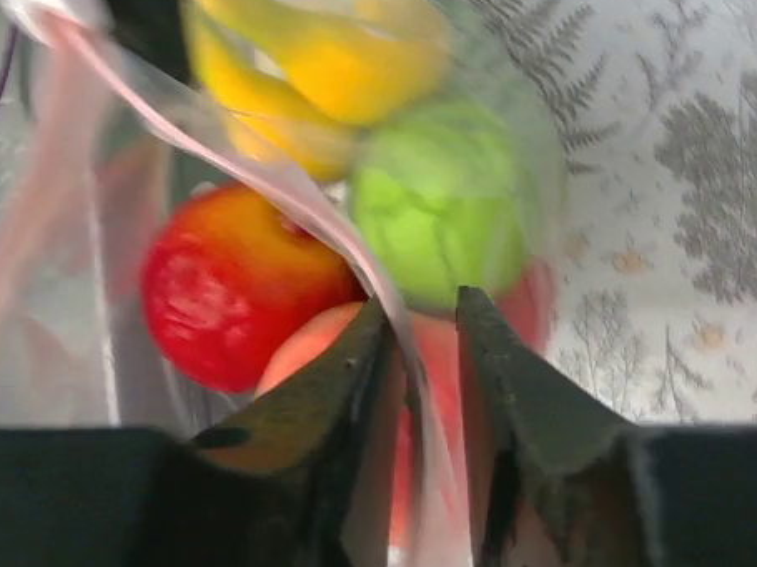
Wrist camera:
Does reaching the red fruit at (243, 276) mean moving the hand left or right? left
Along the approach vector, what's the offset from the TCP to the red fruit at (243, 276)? 1.8 in
